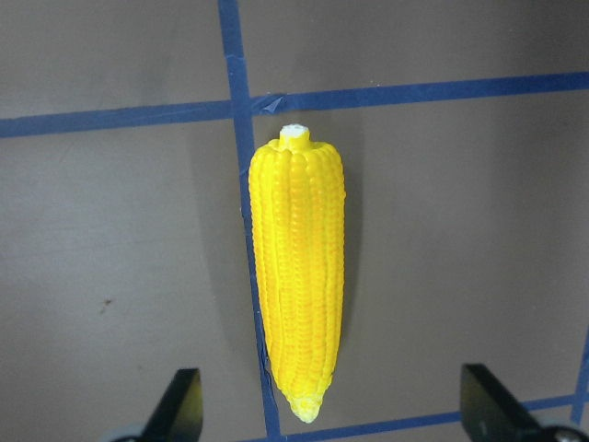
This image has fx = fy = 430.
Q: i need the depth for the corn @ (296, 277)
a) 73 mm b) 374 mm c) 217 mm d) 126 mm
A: c)
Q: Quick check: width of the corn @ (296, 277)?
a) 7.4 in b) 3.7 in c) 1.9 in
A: c)
